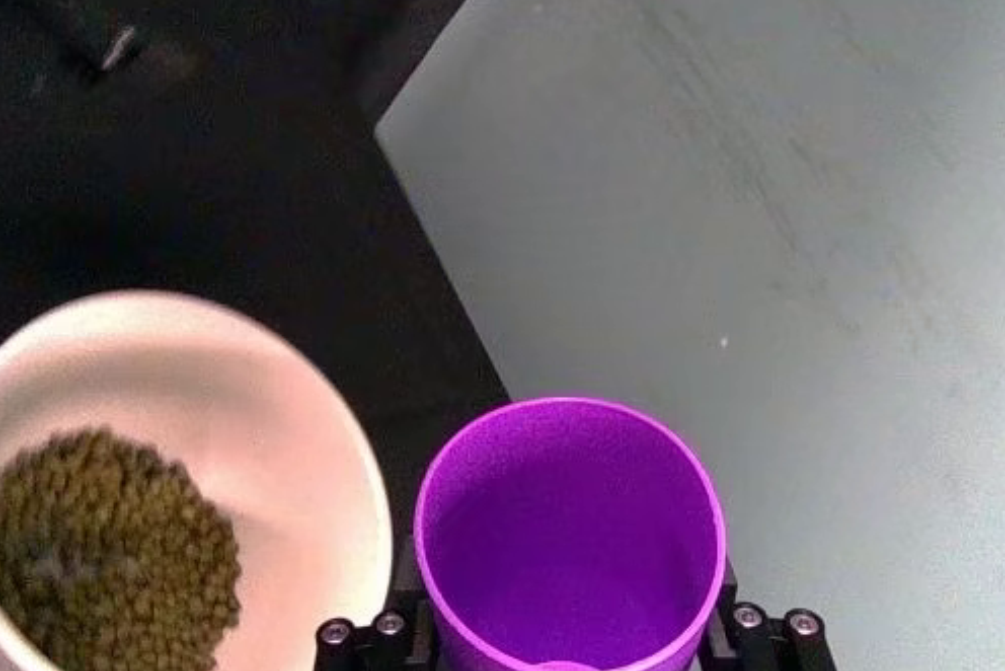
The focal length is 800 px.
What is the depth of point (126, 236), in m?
0.365
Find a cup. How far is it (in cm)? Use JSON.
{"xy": [568, 542], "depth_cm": 16.7}
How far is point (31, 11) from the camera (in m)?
0.268
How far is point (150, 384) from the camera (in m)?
0.273
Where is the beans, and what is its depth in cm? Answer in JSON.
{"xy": [102, 562], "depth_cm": 25.7}
